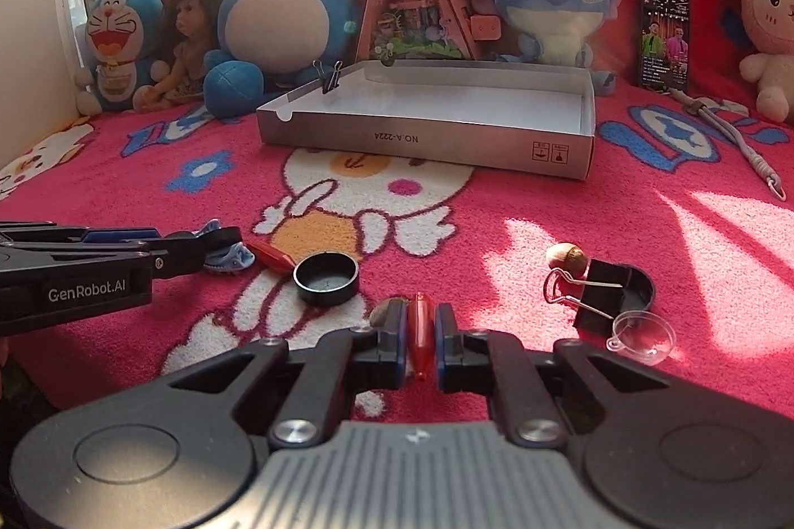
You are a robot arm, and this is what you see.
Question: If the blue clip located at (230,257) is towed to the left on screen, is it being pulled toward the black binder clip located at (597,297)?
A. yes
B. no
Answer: B. no

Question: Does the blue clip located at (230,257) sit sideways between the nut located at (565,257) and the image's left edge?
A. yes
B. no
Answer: A. yes

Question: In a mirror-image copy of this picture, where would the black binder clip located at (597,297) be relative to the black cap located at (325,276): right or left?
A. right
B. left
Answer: B. left

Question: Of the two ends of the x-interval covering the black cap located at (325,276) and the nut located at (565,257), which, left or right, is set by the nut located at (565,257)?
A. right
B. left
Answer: A. right

